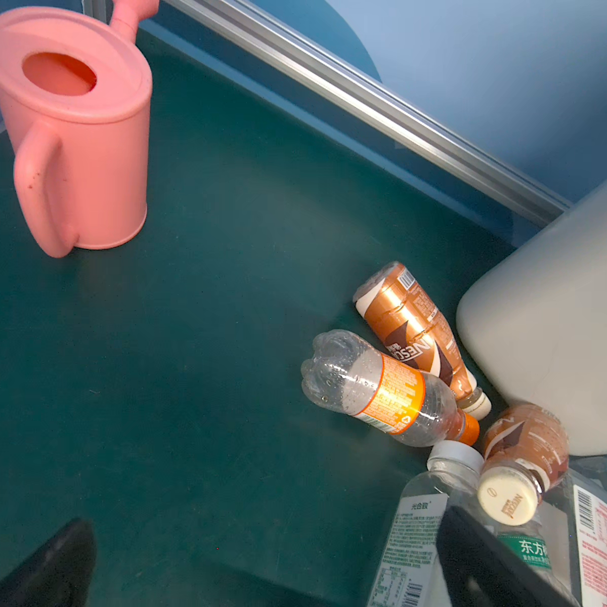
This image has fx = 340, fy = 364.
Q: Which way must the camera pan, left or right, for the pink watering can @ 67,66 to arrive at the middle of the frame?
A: left
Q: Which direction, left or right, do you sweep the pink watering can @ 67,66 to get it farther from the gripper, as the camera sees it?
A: left
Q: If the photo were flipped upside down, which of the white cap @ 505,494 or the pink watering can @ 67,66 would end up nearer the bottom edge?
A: the pink watering can
